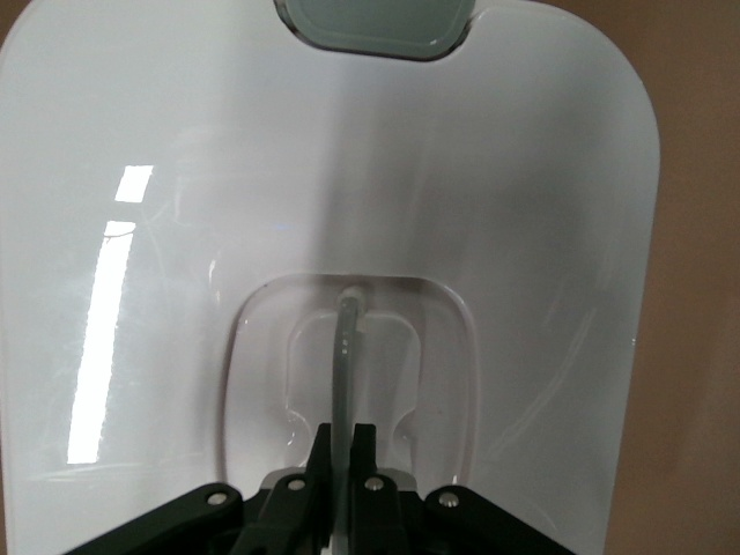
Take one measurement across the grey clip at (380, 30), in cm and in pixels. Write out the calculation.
Real span ≈ 7.0 cm
Edges: (290, 30), (467, 30)
Span in the image = 467 - 290 = 177 px
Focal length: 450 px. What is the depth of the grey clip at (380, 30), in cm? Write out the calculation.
Depth = focal length × real span / span in the image = 450 × 7.0 / 177 = 17.8 cm
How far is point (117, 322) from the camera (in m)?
0.17
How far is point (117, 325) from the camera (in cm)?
17.6
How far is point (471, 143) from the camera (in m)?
0.19
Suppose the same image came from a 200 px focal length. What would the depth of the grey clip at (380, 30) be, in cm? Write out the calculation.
Depth = focal length × real span / span in the image = 200 × 7.0 / 177 = 7.9 cm
